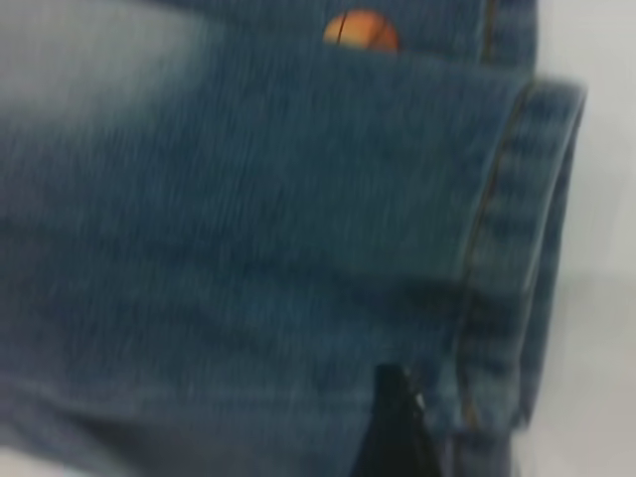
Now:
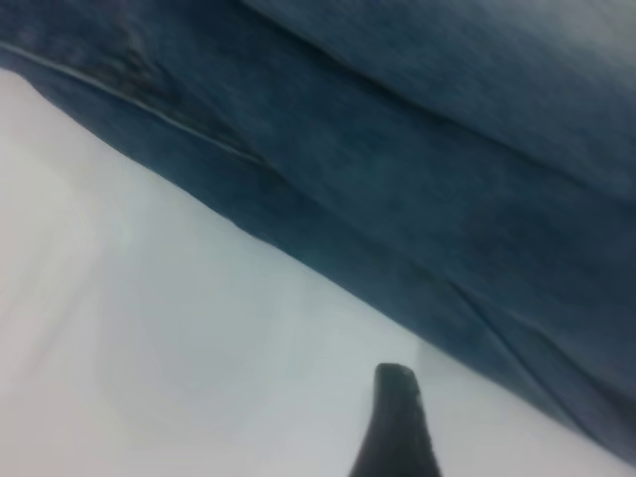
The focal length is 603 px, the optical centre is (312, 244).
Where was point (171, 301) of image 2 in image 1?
out of view
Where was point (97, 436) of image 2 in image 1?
out of view
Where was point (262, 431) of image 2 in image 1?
out of view
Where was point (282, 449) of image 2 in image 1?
out of view
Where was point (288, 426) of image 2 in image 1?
out of view
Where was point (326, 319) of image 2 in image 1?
out of view
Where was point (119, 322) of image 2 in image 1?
out of view
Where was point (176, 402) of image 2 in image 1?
out of view
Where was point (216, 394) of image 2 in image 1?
out of view
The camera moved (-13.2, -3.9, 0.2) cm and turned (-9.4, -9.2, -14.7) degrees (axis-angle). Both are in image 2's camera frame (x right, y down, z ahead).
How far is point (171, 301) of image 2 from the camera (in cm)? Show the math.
In image 1: out of view, so can't triangulate
Estimated depth ~ 25.2 cm
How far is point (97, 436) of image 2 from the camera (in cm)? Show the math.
In image 1: out of view, so can't triangulate
Estimated depth ~ 25.4 cm
